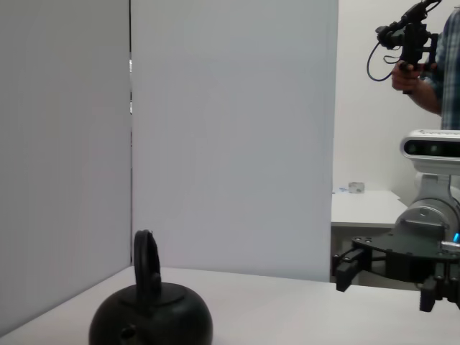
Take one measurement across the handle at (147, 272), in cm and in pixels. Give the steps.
True span ≈ 7.4 cm
Opposite edges: (144, 230), (150, 300)
Span in the image = √((150 − 144)² + (300 − 230)²) = 70 px
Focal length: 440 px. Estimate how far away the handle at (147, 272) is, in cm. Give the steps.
Distance = focal length × true span ÷ span in the image = 440 × 7.4 ÷ 70 = 46.5 cm
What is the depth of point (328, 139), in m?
0.79
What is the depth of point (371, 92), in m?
2.85
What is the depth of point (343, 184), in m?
2.94
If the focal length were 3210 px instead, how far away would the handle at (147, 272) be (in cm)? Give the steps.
Distance = focal length × true span ÷ span in the image = 3210 × 7.4 ÷ 70 = 339.3 cm
